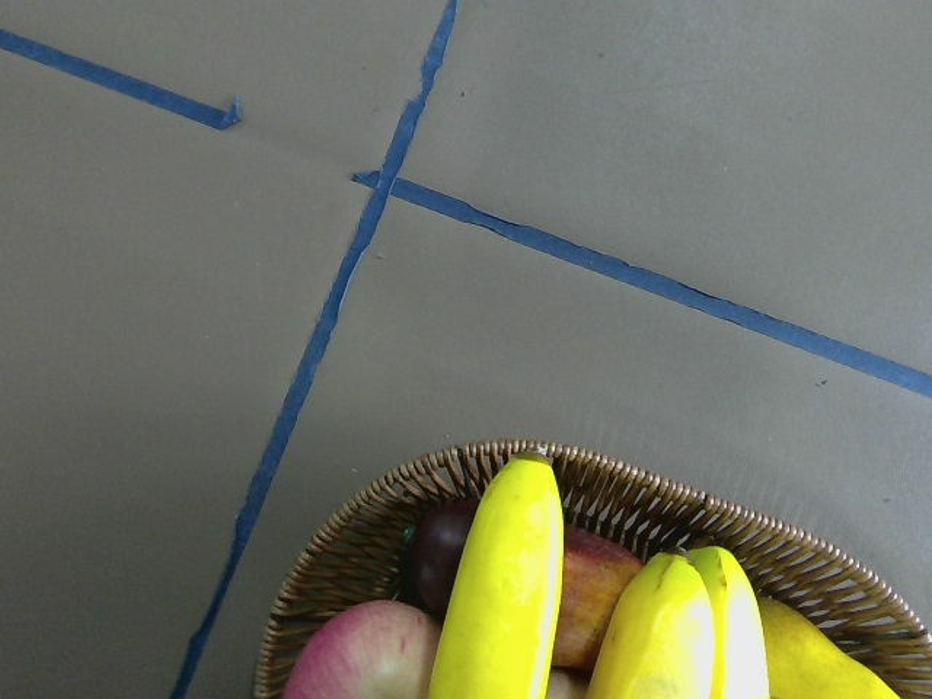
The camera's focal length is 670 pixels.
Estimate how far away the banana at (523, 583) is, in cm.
24.7
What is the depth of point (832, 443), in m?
0.332
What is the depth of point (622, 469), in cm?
29.2
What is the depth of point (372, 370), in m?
0.348
